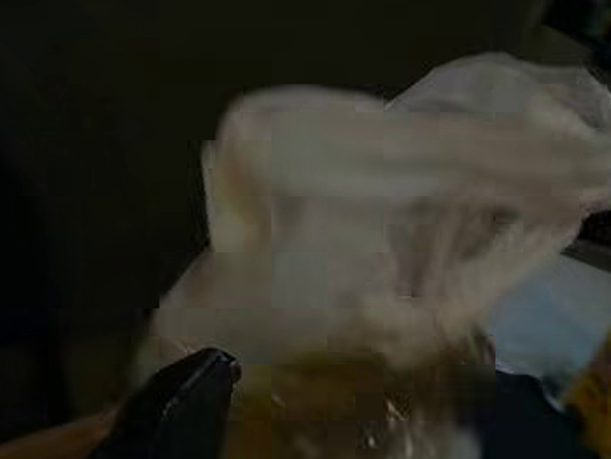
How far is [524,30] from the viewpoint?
0.552 m

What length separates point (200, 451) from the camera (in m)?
0.093

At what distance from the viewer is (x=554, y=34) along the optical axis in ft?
1.837

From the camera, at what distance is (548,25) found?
1.819 feet

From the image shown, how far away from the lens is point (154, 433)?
0.082m
